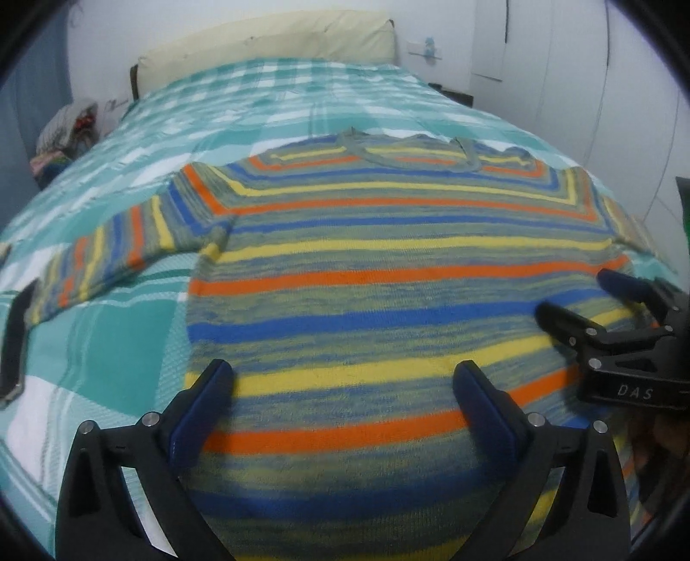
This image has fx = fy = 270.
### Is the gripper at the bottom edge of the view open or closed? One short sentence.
It is open, with its two fingers spread apart.

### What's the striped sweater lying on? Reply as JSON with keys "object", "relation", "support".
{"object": "striped sweater", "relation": "on", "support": "bed"}

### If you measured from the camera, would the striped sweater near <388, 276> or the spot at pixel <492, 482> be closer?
The spot at pixel <492, 482>

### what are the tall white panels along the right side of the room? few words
white wardrobe or cupboard doors

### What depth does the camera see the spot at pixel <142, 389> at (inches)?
3.8 inches

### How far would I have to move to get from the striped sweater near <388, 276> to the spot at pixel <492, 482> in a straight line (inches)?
4.5 inches

